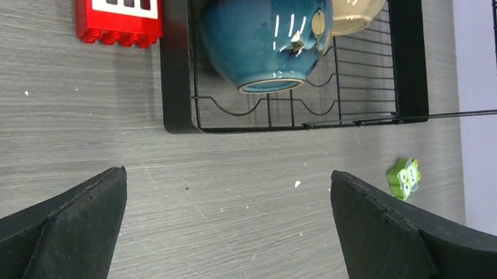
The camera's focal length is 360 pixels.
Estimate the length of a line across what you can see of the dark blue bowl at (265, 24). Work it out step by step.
True size ~ 10.4 cm
Edge pixels: (205, 46), (330, 30)
Size in the image = sqrt((330 - 205)**2 + (46 - 30)**2) = 126 px
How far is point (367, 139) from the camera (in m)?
0.538
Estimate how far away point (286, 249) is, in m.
0.424
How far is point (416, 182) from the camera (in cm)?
58.4
